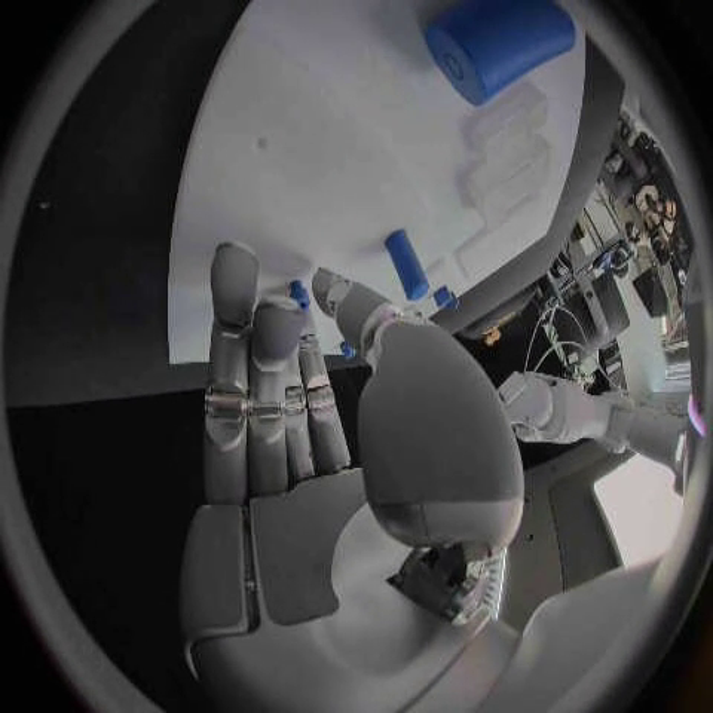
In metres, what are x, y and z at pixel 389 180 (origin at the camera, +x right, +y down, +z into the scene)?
(0.023, -0.083, 0.100)

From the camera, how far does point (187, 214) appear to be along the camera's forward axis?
0.227 ft

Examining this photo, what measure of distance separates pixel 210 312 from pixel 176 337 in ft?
0.136

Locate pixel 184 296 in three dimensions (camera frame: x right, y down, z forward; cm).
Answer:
(-11.4, -3.3, 10.7)

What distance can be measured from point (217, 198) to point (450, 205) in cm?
15.7

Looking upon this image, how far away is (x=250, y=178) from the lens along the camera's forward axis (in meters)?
0.073

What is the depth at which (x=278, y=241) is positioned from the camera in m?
0.111

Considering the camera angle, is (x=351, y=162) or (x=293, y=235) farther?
(x=293, y=235)

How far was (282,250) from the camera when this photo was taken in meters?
0.118

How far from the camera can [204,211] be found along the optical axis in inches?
2.87

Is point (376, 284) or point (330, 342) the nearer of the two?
point (376, 284)

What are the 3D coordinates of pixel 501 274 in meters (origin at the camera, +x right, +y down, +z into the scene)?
(0.296, -0.129, 0.317)

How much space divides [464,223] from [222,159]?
0.186 metres

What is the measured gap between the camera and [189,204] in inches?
2.58

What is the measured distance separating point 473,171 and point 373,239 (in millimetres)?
86

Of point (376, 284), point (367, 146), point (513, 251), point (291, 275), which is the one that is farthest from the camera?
point (513, 251)

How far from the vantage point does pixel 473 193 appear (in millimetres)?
121

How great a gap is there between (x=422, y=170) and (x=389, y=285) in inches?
4.46

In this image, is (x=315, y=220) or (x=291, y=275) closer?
(x=315, y=220)

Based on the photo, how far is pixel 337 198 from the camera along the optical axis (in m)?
0.102

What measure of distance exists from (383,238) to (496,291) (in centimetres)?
45.2

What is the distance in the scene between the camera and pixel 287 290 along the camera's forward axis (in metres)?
0.153

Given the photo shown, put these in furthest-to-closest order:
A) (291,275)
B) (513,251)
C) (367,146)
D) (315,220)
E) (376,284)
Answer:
(513,251) > (376,284) > (291,275) > (315,220) > (367,146)
